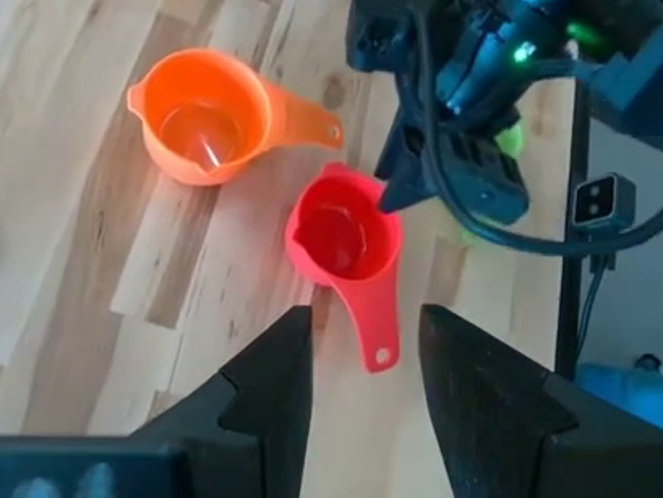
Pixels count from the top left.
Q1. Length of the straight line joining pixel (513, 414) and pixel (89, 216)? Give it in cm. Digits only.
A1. 34.1

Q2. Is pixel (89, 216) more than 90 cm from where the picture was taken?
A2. no

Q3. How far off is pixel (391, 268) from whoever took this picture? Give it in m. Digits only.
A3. 0.369

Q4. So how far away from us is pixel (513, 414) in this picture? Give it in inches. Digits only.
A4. 2.6

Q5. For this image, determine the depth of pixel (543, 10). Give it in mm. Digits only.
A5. 250

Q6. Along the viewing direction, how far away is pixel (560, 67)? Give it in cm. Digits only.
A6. 26.7

